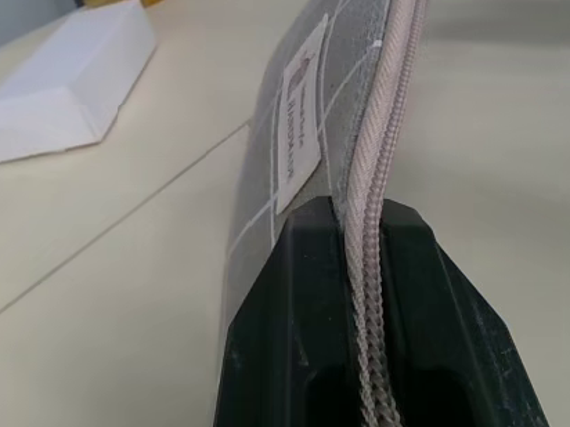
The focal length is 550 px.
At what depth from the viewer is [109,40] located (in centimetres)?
38.5

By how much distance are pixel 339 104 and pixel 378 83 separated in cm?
1.8

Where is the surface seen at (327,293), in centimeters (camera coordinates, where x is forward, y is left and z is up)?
(6.6, -0.5, -0.9)

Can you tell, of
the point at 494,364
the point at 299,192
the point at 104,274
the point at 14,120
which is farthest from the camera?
the point at 14,120

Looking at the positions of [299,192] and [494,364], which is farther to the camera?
[299,192]

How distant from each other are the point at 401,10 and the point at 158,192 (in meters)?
0.22

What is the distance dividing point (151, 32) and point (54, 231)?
0.23m

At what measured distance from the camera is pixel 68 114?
0.34 meters

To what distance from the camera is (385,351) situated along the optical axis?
0.07 m

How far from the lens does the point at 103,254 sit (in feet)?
0.87

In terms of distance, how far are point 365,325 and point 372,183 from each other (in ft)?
0.07

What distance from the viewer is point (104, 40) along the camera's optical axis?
379mm

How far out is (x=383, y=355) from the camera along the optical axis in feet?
0.21

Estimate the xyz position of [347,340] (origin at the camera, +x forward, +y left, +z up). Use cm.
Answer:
(6.1, -0.7, -1.4)

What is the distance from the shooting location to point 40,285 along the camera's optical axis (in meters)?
0.26

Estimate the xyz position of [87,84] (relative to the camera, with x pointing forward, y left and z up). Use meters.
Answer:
(0.346, 0.126, 0.082)

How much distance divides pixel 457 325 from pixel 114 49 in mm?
379

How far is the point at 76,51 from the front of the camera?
1.226 feet

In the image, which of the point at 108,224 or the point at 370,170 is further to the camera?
the point at 108,224

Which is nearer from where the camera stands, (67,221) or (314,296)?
(314,296)

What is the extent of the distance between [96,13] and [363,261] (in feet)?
1.43

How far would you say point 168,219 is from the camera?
0.27m

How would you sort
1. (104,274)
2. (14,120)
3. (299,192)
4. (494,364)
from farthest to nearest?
(14,120) > (104,274) > (299,192) > (494,364)
